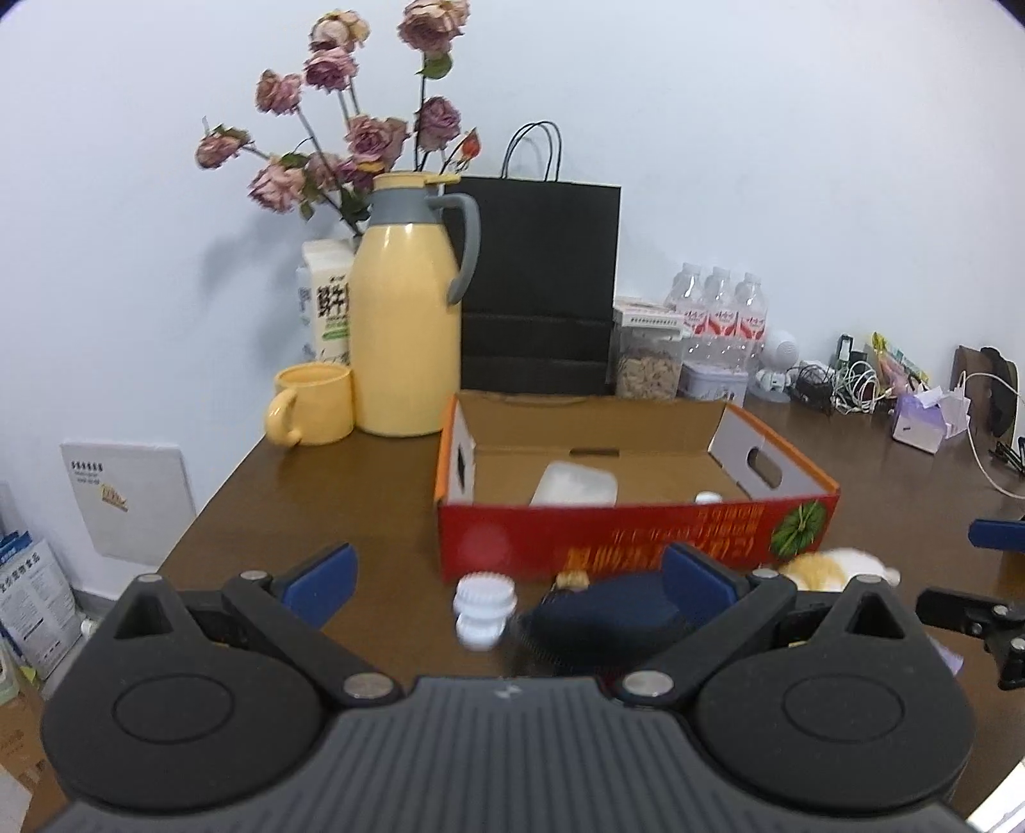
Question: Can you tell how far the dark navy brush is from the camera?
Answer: 8.2 inches.

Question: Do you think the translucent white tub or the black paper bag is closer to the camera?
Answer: It's the translucent white tub.

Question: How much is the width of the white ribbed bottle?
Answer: roughly 1.5 inches

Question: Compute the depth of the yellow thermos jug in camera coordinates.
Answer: I'd estimate 20.6 inches.

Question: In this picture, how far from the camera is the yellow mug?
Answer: The camera is 20.4 inches from the yellow mug.

